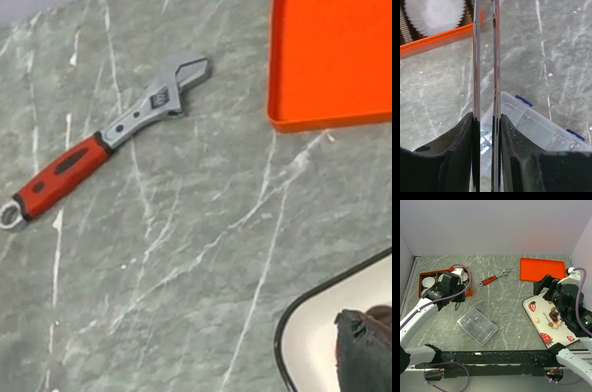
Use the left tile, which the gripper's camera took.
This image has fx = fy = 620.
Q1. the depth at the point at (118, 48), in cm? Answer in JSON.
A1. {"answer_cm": 66.7}

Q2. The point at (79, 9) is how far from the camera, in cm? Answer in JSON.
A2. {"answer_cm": 71.6}

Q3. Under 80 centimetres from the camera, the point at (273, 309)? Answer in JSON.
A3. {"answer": true}

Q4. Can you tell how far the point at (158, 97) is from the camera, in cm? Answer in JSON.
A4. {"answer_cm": 60.1}

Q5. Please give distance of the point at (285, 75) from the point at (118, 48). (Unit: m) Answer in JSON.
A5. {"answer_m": 0.194}

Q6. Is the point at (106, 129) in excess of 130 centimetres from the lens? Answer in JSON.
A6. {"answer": false}

